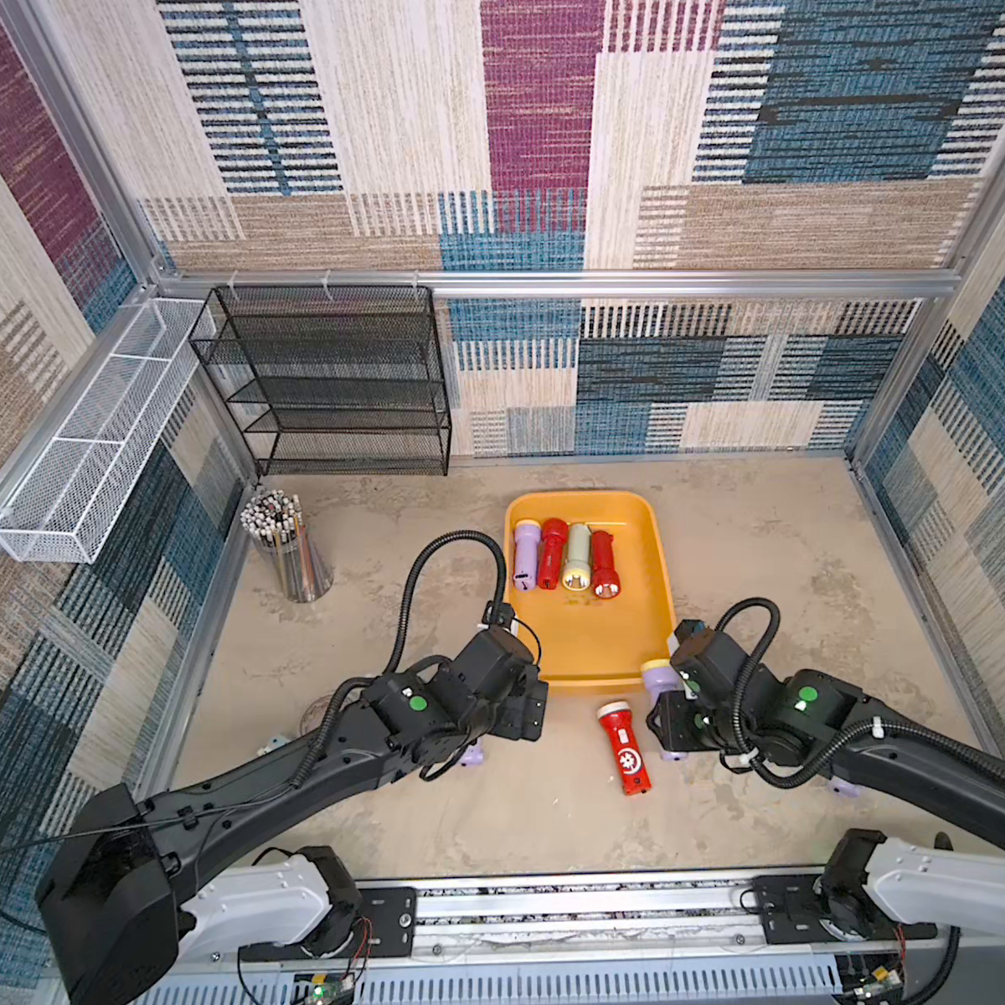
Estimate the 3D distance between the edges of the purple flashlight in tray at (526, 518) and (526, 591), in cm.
13.1
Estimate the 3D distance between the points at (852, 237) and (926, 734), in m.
0.74
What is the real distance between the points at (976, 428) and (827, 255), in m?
0.34
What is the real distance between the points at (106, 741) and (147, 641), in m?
0.15
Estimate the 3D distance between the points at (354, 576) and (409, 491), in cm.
20.0
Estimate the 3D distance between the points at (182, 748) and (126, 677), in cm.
13.0
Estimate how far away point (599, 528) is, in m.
1.10
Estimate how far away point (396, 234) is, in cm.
91.5
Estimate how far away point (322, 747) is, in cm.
50.5
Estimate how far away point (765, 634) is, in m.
0.63
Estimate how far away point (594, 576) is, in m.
1.01
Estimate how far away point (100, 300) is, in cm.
85.5
